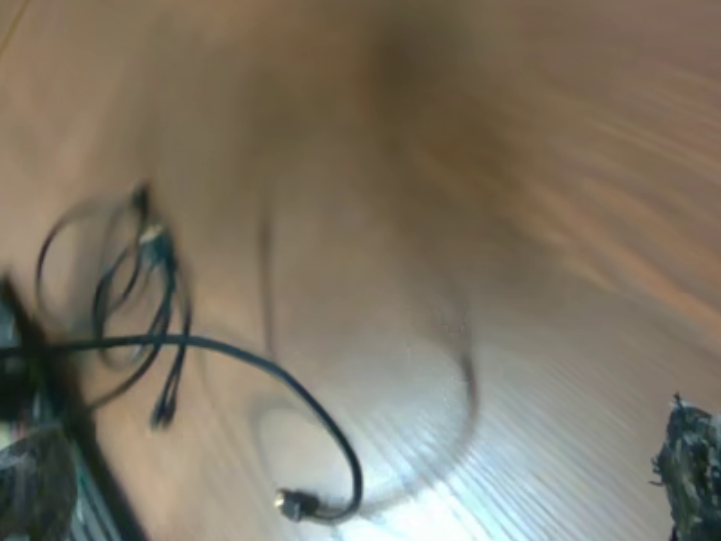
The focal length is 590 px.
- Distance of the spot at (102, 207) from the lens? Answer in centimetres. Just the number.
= 64.3
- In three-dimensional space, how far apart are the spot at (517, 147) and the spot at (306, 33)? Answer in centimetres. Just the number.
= 24.4
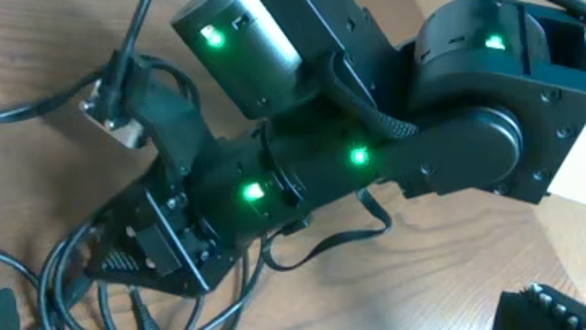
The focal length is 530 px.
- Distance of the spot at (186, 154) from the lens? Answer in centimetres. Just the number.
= 30.4
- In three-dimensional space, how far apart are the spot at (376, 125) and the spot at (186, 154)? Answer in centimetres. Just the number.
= 12.4
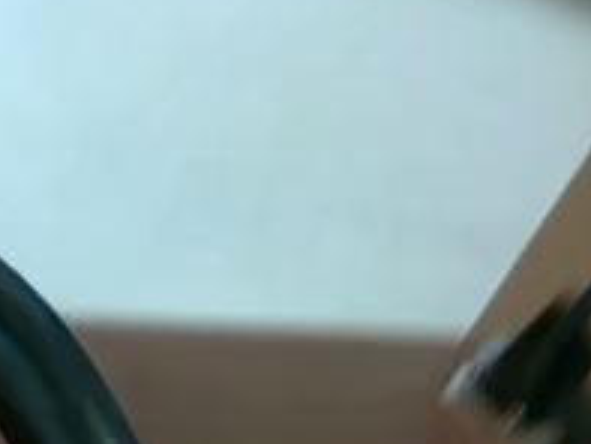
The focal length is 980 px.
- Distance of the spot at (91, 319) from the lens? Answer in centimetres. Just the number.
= 79.6
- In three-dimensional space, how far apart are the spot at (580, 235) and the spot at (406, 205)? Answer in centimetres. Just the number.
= 21.2
